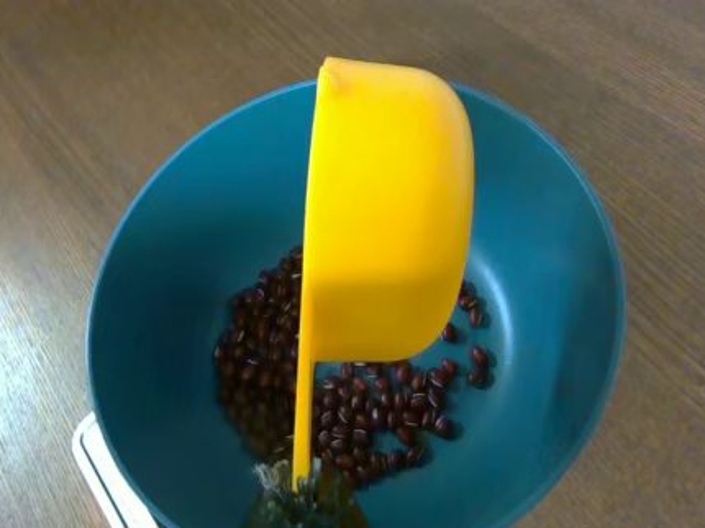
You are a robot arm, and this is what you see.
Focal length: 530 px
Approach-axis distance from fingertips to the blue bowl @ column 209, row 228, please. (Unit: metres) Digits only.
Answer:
0.144
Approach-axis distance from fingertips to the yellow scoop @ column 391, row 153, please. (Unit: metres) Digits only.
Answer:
0.030
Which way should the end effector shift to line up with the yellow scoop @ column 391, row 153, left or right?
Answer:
right
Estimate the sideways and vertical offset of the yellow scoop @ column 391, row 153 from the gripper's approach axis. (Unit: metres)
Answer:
0.015 to the right and 0.054 up
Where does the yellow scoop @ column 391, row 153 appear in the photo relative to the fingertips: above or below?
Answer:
above
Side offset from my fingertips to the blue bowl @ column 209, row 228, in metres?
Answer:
0.044 to the left
